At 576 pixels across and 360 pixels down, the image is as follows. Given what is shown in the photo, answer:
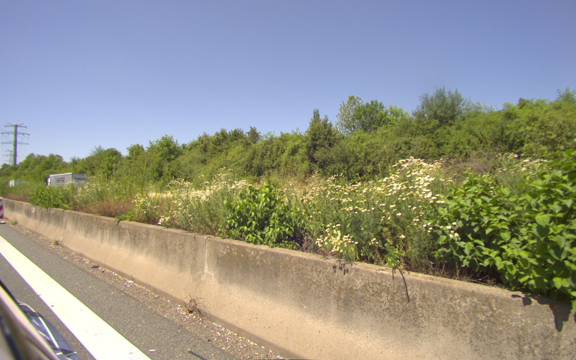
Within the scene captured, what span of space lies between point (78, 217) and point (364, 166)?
24536 mm

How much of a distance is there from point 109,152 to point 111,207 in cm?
8411

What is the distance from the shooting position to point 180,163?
4860 cm

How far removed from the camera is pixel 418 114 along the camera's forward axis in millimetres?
27274

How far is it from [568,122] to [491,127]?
14.5ft

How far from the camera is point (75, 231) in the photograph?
6.95 metres

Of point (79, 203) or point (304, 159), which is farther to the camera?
point (304, 159)

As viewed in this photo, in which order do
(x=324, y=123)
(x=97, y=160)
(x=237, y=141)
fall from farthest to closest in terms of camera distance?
(x=97, y=160) > (x=237, y=141) > (x=324, y=123)

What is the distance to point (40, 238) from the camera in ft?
27.4

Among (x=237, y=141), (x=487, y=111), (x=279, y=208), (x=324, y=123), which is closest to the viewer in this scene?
(x=279, y=208)

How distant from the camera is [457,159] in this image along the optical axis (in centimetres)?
2373

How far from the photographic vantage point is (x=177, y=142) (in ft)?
200

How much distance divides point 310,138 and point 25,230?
2773 cm

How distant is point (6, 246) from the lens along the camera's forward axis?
7396 mm

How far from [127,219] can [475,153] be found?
25.0 m

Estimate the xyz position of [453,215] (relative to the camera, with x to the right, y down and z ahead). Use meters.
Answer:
(1.24, 0.26, 2.18)

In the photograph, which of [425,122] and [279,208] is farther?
[425,122]

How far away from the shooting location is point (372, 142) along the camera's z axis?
2846 centimetres

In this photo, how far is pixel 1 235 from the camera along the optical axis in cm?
918

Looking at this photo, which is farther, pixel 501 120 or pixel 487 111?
pixel 487 111

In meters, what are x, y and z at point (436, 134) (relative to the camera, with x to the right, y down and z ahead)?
(13.41, -3.80, 26.15)

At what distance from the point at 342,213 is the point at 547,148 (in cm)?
2273

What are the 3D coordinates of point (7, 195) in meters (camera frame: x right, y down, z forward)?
(-13.51, 0.80, 14.66)
